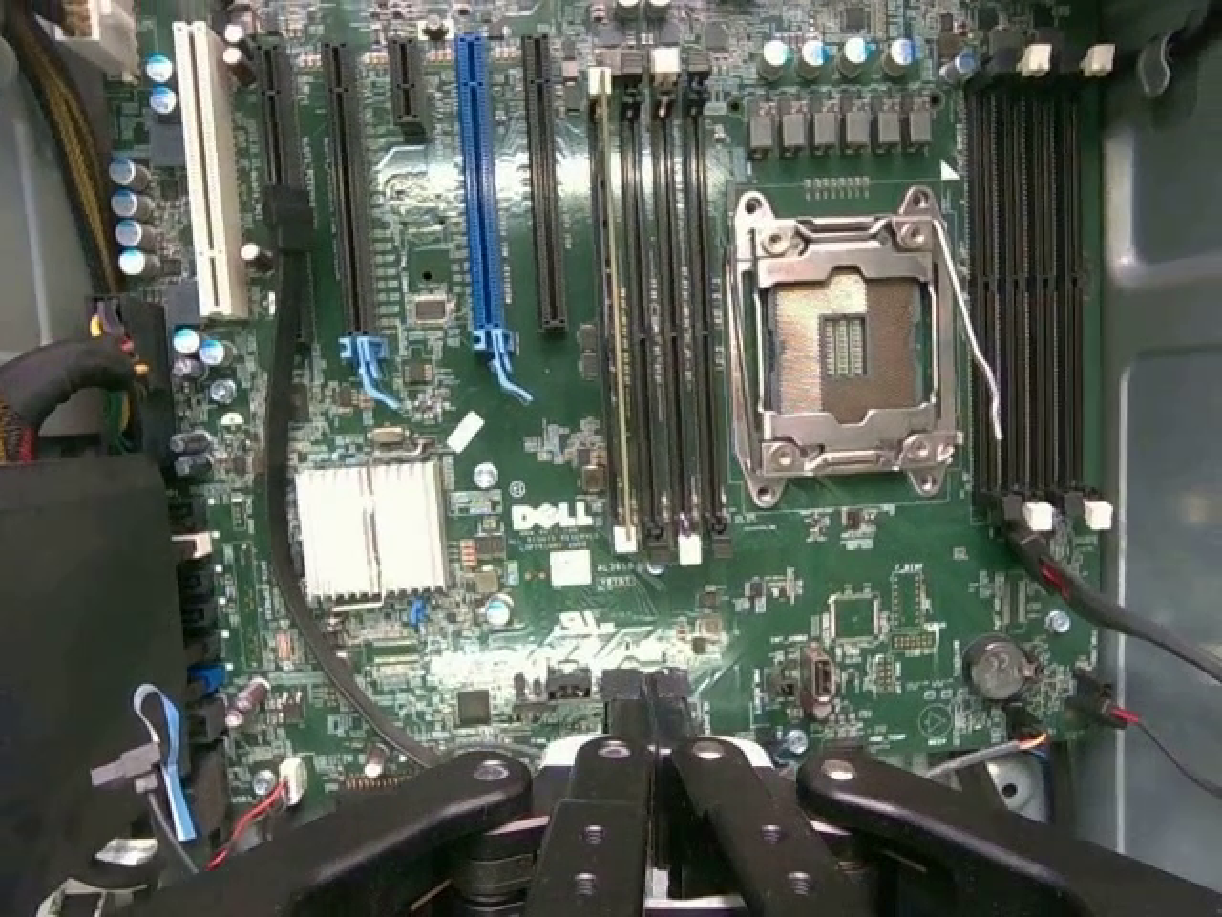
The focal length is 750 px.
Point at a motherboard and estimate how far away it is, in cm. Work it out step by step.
Position in the image: (680, 291)
Endpoints: (176, 401), (1097, 355)
Size in the image = sqrt((1097 - 176)**2 + (401 - 355)**2) = 922 px
Physical size ~ 30.8 cm
Distance = focal length * physical size / size in the image = 750 * 30.8 / 922 = 25.1 cm
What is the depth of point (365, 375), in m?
0.228
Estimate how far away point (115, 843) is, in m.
0.197
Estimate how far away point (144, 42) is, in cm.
23.2
